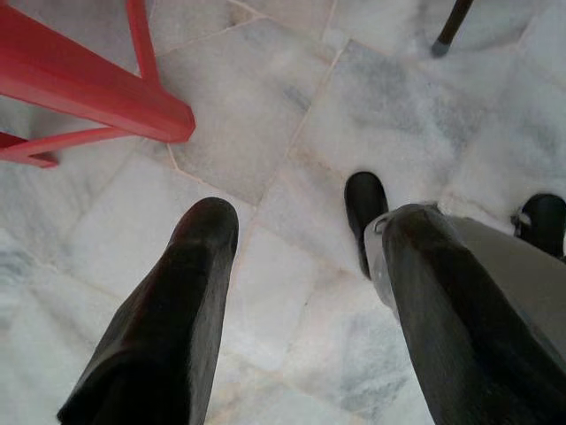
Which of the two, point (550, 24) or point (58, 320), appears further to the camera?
point (58, 320)

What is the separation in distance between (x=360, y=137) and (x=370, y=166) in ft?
0.18

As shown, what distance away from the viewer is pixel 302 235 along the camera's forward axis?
2.171 ft

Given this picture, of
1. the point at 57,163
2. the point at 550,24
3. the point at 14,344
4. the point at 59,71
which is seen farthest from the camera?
the point at 14,344

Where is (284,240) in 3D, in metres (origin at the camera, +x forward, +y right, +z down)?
(0.667, -0.002, 0.048)

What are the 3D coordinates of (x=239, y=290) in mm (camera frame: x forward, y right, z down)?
(687, -88, 146)

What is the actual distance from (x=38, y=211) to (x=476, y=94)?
2.792 ft

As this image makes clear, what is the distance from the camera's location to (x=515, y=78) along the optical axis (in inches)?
23.33

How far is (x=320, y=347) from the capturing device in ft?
2.23

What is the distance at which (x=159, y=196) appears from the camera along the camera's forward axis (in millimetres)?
683

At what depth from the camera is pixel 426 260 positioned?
7.6cm

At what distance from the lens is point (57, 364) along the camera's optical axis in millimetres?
761

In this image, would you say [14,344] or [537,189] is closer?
[537,189]

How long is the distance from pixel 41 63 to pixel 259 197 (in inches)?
15.36

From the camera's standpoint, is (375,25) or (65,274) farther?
(65,274)

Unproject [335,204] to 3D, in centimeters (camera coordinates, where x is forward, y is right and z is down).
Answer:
(65.0, 9.0, -1.7)

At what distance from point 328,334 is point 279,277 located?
0.459 ft

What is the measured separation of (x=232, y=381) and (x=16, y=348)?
480 millimetres

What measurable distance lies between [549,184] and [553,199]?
1.12 inches

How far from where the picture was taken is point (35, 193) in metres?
0.71

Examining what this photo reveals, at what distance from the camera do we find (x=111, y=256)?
2.330ft

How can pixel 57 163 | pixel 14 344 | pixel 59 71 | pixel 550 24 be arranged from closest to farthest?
1. pixel 59 71
2. pixel 550 24
3. pixel 57 163
4. pixel 14 344

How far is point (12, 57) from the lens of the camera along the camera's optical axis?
317mm
